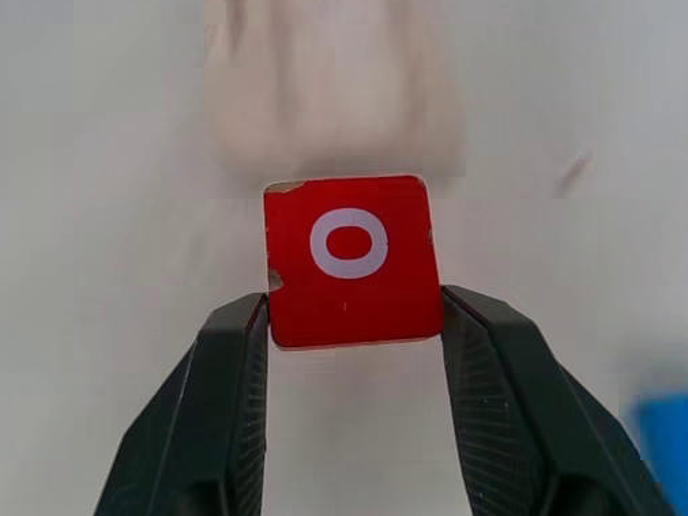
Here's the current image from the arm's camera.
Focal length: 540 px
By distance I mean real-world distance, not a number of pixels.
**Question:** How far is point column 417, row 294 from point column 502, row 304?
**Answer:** 0.015 m.

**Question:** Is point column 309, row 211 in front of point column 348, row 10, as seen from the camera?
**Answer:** Yes.

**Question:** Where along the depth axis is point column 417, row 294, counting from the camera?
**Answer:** 0.098 m.

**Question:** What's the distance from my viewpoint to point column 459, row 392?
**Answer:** 0.088 m.

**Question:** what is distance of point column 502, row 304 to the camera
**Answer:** 0.089 m.

